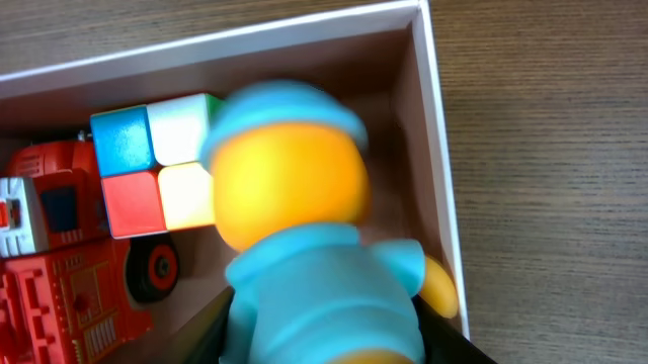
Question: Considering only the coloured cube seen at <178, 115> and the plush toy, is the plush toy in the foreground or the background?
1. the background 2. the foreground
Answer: 2. the foreground

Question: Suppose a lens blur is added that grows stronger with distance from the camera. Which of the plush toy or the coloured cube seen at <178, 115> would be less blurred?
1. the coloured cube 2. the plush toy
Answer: 2. the plush toy

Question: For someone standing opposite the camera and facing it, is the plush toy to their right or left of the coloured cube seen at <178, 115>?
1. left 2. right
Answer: 1. left

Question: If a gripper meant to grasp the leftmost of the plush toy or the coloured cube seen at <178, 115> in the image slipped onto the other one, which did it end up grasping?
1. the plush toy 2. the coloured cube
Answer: 1. the plush toy

